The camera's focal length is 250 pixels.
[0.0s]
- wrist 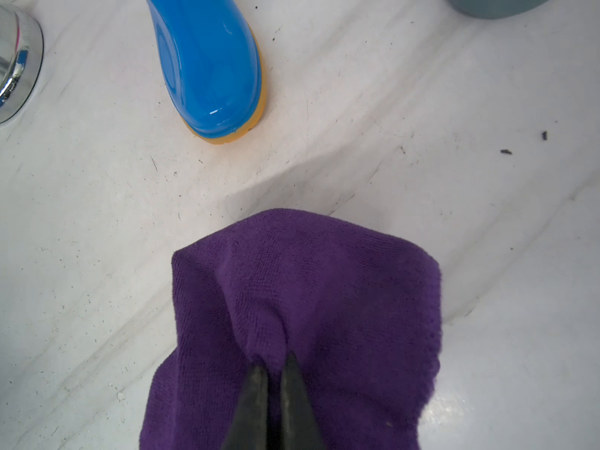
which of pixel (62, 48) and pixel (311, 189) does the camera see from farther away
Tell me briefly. pixel (62, 48)
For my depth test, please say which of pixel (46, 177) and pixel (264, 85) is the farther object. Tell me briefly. Pixel (46, 177) is further.
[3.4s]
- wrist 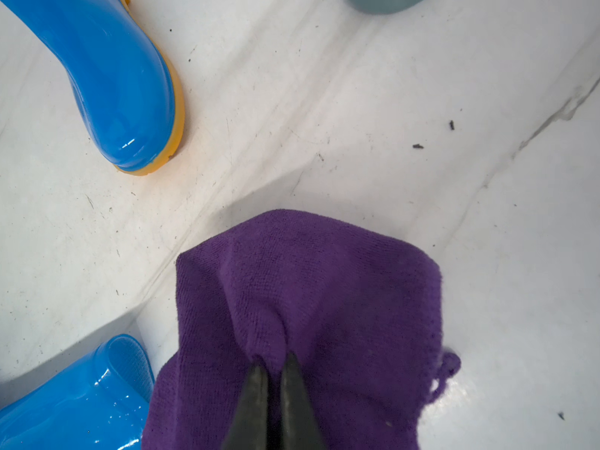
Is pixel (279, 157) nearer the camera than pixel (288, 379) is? No.
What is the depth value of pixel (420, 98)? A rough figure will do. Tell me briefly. Looks like 17 cm.
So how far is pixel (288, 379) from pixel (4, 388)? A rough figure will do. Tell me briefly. 34 cm
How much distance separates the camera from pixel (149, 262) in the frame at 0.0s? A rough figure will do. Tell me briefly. I'd estimate 22 cm.
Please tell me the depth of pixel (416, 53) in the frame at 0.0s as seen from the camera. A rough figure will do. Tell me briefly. Close to 19 cm.
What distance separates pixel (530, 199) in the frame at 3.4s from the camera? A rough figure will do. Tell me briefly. Approximately 15 cm.
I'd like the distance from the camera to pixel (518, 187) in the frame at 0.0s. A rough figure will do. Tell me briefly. 17 cm from the camera.
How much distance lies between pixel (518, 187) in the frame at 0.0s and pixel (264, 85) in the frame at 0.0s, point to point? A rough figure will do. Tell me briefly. It's about 19 cm.
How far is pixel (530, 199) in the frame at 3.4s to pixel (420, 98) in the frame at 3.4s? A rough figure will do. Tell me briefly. Straight line: 8 cm.
